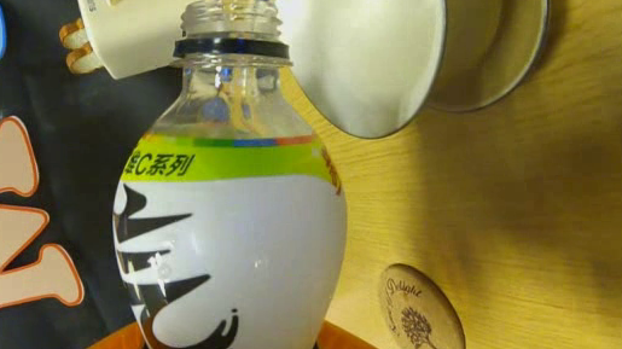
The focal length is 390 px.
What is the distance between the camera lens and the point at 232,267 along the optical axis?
75 mm

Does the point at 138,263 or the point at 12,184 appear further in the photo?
the point at 12,184

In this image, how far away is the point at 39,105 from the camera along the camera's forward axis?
51.0 centimetres

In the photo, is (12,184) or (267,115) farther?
(12,184)

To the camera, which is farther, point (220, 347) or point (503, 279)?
point (503, 279)

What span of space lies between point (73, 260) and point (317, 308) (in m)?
0.563

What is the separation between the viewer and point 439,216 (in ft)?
0.623

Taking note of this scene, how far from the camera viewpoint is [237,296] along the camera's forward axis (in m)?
0.076

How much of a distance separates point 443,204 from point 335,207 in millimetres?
110

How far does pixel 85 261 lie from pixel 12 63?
412 millimetres

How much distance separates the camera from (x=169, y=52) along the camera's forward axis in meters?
0.460

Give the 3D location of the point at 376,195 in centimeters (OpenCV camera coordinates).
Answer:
(4.1, 1.4, 23.6)

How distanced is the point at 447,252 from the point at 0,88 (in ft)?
2.270

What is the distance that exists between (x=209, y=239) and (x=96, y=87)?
0.603m

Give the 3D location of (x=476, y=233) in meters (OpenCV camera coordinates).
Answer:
(0.078, 0.031, 0.168)

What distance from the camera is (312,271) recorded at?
8.5 cm

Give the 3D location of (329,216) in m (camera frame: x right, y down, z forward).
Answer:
(0.004, 0.011, 0.089)

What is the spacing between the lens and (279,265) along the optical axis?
0.079 m

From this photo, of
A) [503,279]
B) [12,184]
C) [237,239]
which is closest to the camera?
[237,239]

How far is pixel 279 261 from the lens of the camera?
7.9cm

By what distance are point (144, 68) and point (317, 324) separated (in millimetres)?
513

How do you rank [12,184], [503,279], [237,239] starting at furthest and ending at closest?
[12,184] > [503,279] > [237,239]

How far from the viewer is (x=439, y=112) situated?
0.532 feet
